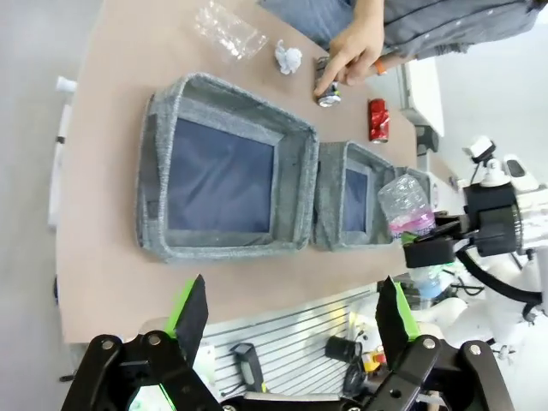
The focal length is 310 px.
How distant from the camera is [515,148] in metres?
2.83

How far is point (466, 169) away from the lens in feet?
10.75

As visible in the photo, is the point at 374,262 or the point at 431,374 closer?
the point at 431,374

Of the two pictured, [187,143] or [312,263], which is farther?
[312,263]

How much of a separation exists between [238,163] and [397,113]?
2.600 ft

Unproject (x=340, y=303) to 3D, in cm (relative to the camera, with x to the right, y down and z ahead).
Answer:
(21.5, 32.0, 101.9)

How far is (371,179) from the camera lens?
0.83 meters

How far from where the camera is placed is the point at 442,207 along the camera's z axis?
2193mm

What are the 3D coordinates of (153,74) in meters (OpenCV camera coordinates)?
(-0.175, -0.191, 0.385)

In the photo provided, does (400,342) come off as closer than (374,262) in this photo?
Yes

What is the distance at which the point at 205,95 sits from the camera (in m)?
0.40

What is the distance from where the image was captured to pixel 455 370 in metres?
0.08

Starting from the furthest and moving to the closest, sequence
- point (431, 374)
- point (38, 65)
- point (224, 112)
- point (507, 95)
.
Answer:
point (507, 95)
point (38, 65)
point (224, 112)
point (431, 374)

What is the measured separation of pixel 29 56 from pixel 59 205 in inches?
37.69

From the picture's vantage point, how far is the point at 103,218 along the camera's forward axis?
1.124ft

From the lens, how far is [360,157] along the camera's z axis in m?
0.74

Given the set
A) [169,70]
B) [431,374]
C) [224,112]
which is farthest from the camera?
[224,112]

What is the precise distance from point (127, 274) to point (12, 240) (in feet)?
2.60

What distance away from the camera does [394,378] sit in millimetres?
80

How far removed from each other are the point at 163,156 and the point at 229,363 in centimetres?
53.7

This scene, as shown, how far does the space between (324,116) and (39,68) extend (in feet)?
3.33

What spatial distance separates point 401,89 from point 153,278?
150.2cm

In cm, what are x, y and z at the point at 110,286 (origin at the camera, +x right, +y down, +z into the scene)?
(-21.2, 9.6, 34.6)
